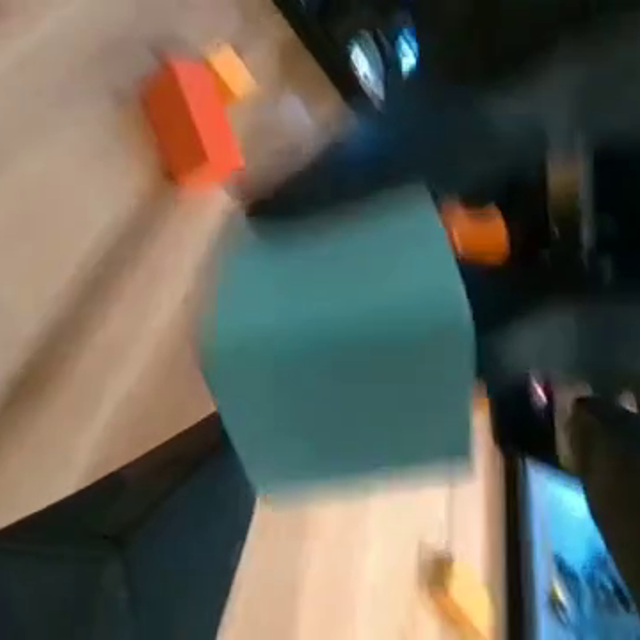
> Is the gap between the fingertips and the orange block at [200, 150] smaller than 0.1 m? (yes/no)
no
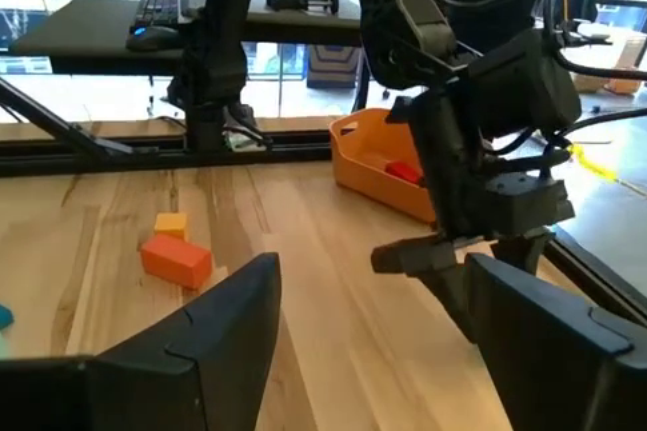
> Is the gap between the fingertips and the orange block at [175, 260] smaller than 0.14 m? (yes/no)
no
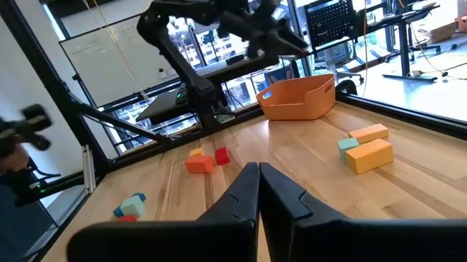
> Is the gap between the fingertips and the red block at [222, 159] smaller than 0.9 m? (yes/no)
yes
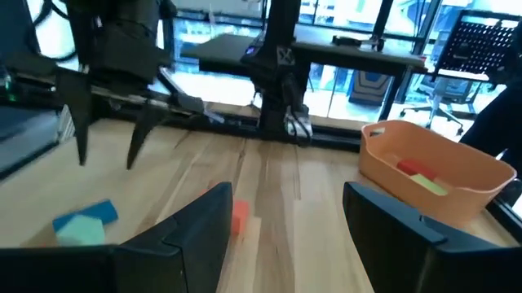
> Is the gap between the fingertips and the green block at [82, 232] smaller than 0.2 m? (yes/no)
no
